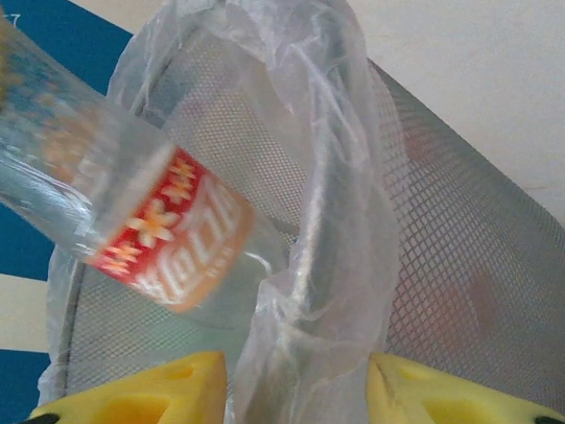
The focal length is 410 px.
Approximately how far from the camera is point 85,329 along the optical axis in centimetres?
27.3

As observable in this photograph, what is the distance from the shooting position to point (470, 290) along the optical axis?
6.05 inches

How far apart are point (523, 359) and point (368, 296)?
0.453 feet

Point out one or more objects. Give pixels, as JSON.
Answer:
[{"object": "held bottle", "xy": [157, 230]}]

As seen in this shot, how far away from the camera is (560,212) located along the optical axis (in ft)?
1.01

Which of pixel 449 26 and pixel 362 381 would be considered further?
pixel 449 26

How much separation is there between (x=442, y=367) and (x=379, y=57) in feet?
1.57

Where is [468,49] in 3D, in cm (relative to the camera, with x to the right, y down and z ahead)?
(19.4, -16.9, 42.6)

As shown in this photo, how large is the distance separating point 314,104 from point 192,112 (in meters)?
0.20

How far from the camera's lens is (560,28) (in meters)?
0.35

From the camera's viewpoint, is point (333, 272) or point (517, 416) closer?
point (517, 416)

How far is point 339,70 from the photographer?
0.319ft

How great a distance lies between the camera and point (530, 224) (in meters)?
0.21

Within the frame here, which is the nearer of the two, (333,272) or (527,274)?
(333,272)

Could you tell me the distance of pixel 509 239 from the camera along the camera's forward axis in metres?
0.18

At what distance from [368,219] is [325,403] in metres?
0.04

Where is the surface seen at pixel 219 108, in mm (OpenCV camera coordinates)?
(-42, -69, 278)

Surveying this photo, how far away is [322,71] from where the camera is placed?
97 millimetres
